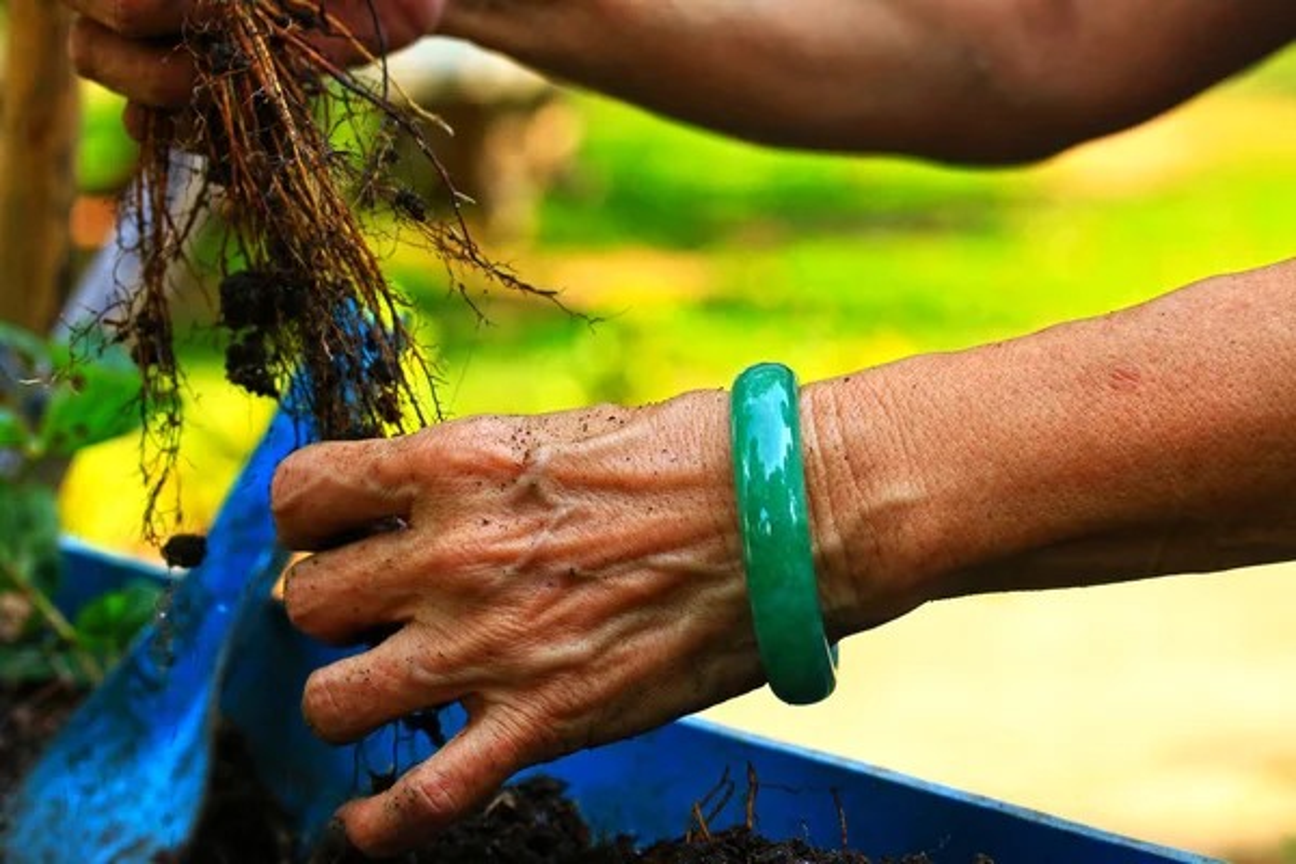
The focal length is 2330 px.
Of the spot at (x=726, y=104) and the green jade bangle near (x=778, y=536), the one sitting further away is the spot at (x=726, y=104).
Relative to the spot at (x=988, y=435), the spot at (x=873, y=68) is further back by 9.3 in.
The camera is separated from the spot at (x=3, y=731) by 29.2 in.
